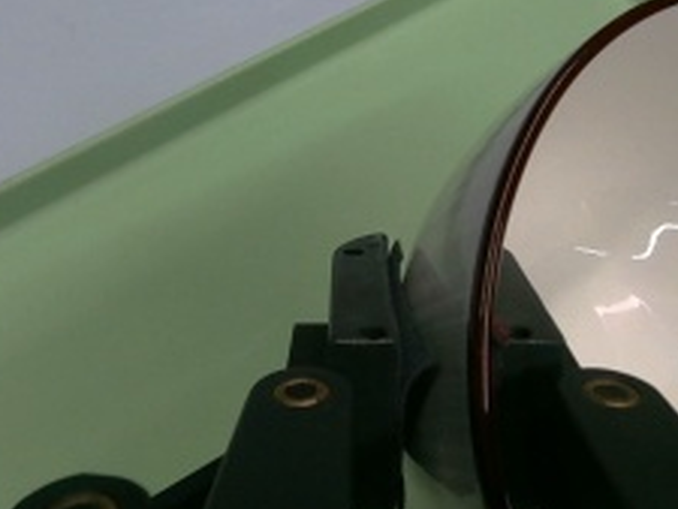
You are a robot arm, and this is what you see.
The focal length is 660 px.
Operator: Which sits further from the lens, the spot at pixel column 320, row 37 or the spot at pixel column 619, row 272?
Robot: the spot at pixel column 320, row 37
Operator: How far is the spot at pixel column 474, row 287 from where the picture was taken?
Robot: approximately 79 mm
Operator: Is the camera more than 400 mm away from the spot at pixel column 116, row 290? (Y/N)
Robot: N
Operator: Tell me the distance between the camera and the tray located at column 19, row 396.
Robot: approximately 174 mm
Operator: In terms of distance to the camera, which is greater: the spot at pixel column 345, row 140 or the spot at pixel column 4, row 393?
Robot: the spot at pixel column 345, row 140
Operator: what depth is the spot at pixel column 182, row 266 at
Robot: approximately 196 mm
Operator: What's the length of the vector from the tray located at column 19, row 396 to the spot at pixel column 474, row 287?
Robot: approximately 143 mm
